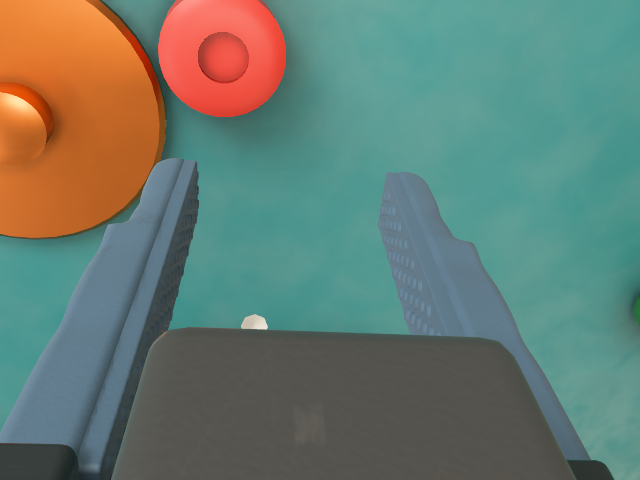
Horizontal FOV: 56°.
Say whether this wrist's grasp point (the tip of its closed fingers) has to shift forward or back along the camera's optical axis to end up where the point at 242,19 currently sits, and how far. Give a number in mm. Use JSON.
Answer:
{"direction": "forward", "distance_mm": 107}

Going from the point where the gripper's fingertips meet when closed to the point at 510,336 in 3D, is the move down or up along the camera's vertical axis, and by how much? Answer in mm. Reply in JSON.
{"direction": "down", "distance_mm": 30}

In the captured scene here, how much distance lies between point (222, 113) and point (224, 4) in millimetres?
51

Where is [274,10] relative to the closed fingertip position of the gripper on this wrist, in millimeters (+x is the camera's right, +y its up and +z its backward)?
(-15, 101, -132)

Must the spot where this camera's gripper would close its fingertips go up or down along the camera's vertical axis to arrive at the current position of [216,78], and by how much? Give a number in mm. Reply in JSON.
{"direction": "up", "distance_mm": 65}

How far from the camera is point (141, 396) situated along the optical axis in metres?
0.04

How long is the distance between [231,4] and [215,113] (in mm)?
52

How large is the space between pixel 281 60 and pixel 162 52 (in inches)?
2.19

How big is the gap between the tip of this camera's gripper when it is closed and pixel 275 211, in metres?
0.19

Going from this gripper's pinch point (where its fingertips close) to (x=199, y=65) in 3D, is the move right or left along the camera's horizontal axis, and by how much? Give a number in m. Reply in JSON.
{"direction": "left", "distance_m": 0.049}

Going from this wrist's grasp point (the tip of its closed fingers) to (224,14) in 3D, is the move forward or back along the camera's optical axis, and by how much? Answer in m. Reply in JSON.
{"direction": "forward", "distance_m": 0.105}

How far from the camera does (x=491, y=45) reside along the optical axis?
327mm

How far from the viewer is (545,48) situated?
33.3cm

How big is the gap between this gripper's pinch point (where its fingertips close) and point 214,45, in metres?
0.14

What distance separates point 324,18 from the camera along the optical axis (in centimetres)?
30.6

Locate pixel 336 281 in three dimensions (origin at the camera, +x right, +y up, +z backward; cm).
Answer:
(1.1, -2.7, -39.0)

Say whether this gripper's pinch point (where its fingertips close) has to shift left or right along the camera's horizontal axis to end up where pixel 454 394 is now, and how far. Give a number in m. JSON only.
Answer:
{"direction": "right", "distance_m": 0.018}

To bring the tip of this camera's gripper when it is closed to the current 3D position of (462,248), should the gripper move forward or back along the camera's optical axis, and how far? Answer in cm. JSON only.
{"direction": "back", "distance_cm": 3.7}

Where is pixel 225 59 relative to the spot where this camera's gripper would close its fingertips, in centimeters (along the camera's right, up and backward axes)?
(-3.7, 7.3, -11.9)

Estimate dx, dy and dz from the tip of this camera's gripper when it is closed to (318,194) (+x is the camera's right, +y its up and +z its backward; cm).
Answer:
(0.7, 1.4, -18.8)
